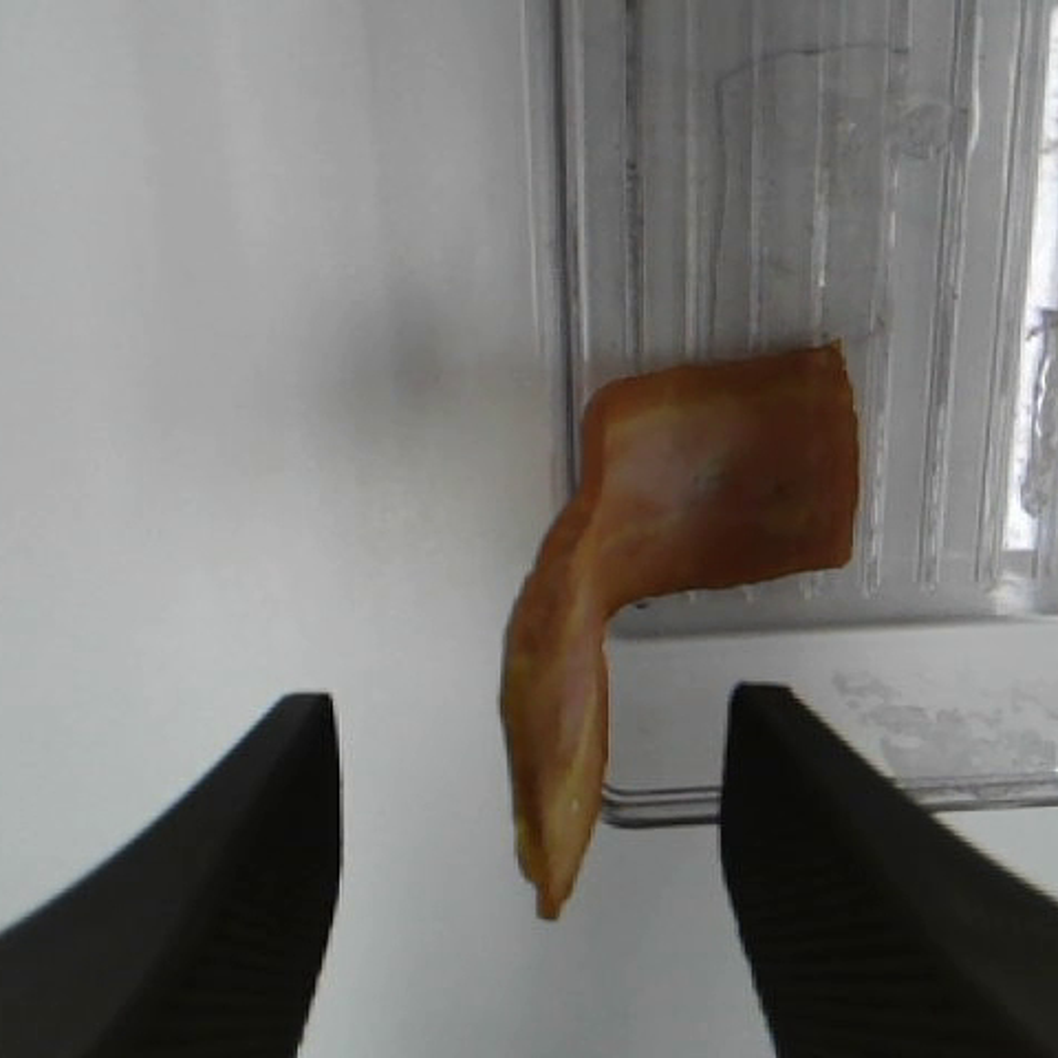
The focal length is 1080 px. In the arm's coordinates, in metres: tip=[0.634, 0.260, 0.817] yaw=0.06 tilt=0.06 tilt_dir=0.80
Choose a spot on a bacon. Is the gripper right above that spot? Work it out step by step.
Bacon: pixel (675, 530)
Going straight down, the gripper lands at: (526, 764)
Offset right in the image ~ 0.032 m
Offset up in the image ~ -0.002 m
Image right, in the arm's axes = (cos(yaw), sin(yaw)) = (cos(0.06), sin(0.06)) = (0.998, 0.060)
Image up, in the arm's axes = (-sin(yaw), cos(yaw)) = (-0.060, 0.998)
Move = offset right * image right + offset up * image up = 0.032 * (0.998, 0.060) + (-0.002) * (-0.060, 0.998) = (0.032, 0.000) m
New position = tip + move = (0.634, 0.260) + (0.032, 0.000) = (0.666, 0.260) m
Length of the move = sqrt(0.032**2 + 0.000**2) = 0.032 m
Lined up (within 0.02 m)? 0.032 >= 0.02, so no
